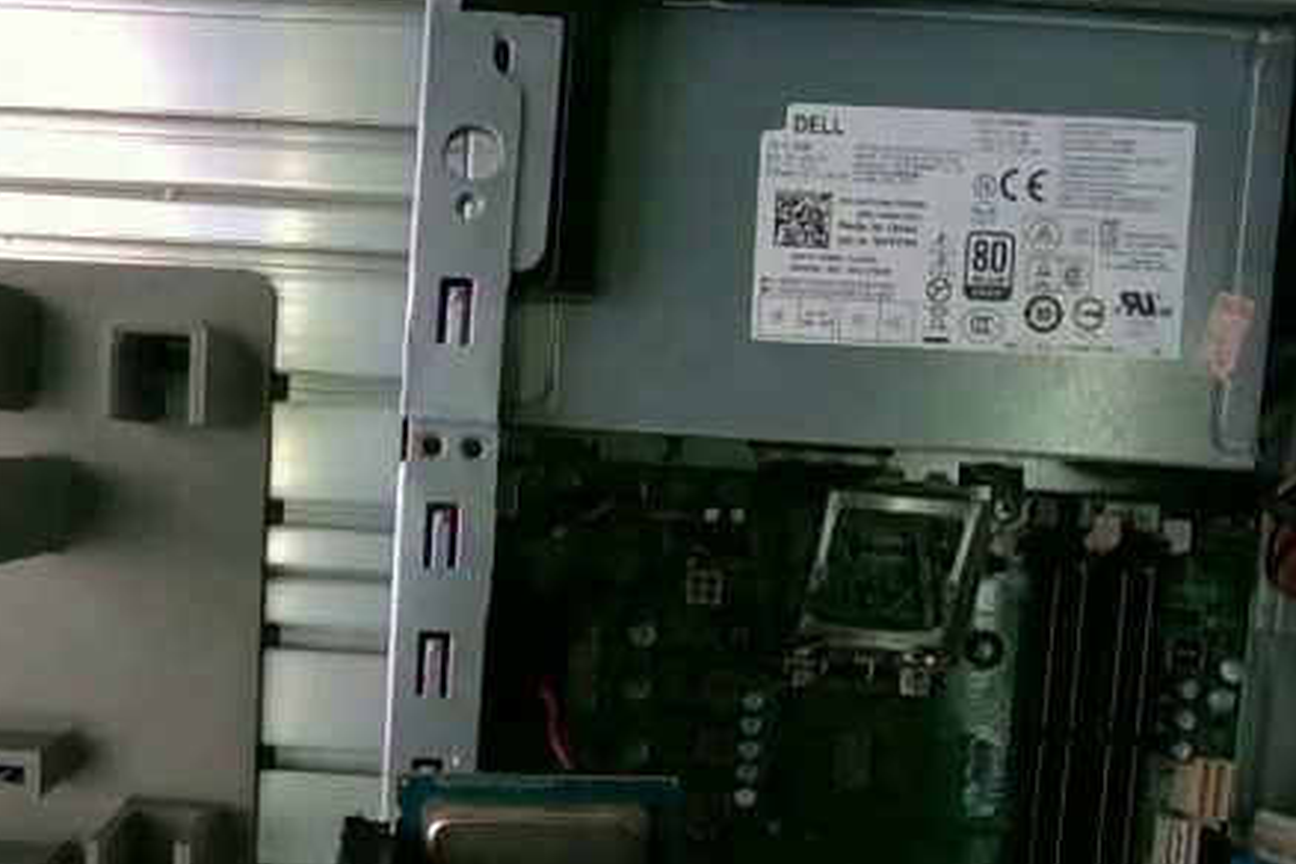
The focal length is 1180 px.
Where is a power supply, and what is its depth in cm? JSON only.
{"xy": [898, 252], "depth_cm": 21.0}
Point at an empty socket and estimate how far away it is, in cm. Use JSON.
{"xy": [898, 578], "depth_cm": 35.4}
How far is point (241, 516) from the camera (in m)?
0.369
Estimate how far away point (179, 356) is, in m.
0.354
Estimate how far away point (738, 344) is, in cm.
21.2
